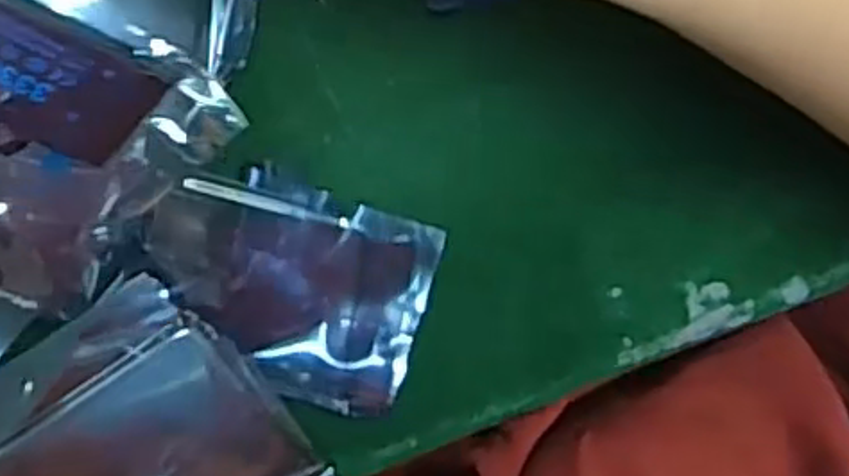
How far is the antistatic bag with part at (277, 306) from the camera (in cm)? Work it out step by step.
Edge pixels: (143, 239), (418, 332)
Actual span: about 9.1 cm
Apparent span = sqrt((418 - 143)^2 + (332 - 239)^2) = 290 px
Focal length: about 1040 px
Depth = focal length * actual span / apparent span = 1040 * 9.1 / 290 = 32.6 cm
